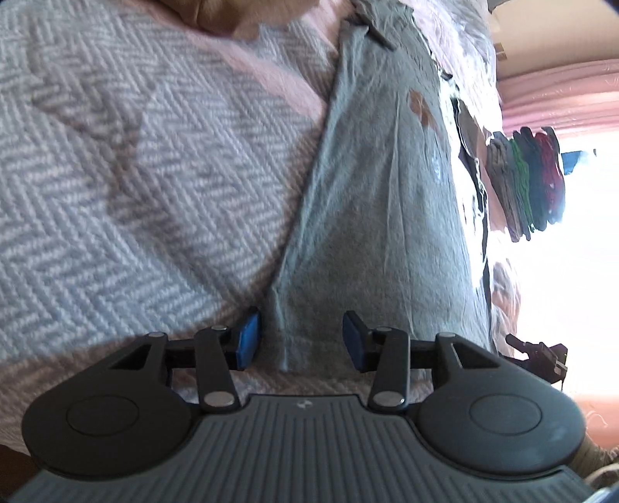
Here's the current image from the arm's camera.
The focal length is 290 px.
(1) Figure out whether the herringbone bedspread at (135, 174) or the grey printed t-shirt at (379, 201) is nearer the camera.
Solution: the herringbone bedspread
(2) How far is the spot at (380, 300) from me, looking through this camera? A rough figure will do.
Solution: about 0.18 m
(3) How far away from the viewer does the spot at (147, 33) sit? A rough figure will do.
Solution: about 0.10 m
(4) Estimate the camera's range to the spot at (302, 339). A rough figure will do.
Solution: about 0.15 m
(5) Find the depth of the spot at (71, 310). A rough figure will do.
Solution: about 0.07 m
